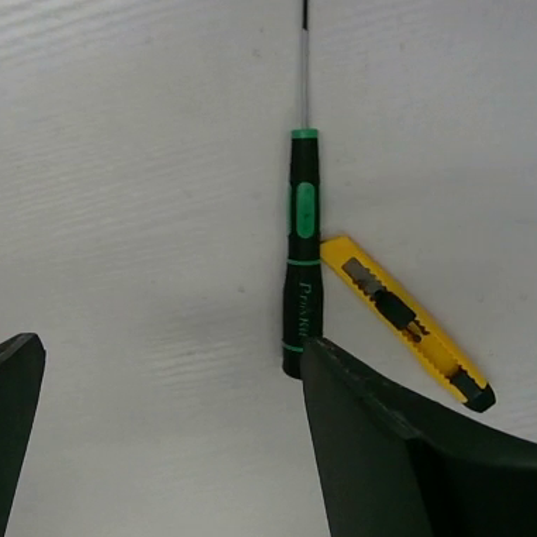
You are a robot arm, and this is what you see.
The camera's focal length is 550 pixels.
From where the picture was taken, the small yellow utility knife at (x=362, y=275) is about 22 centimeters away.
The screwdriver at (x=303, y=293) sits 21 centimeters from the camera.
